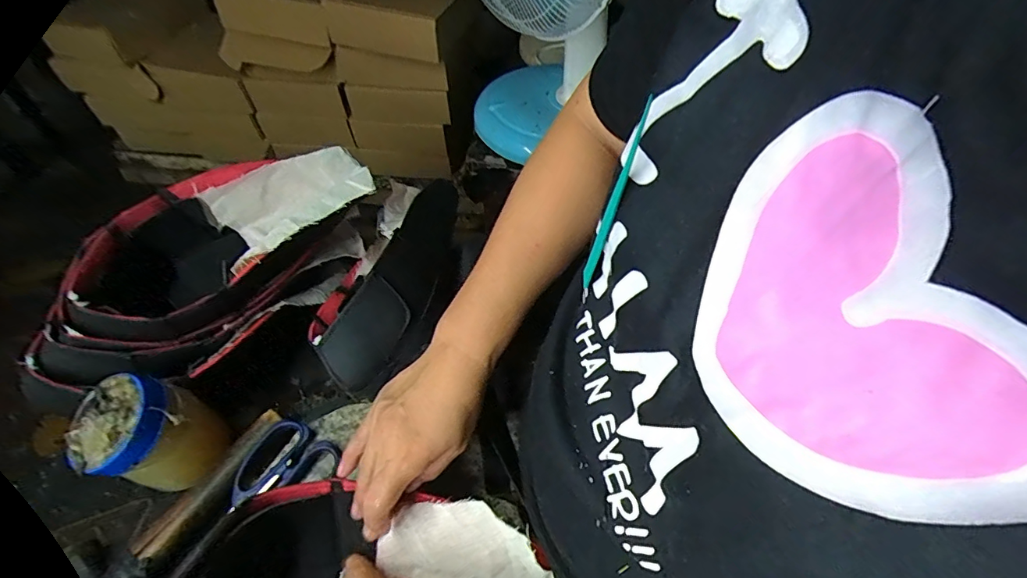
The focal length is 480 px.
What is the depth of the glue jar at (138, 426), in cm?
39.3
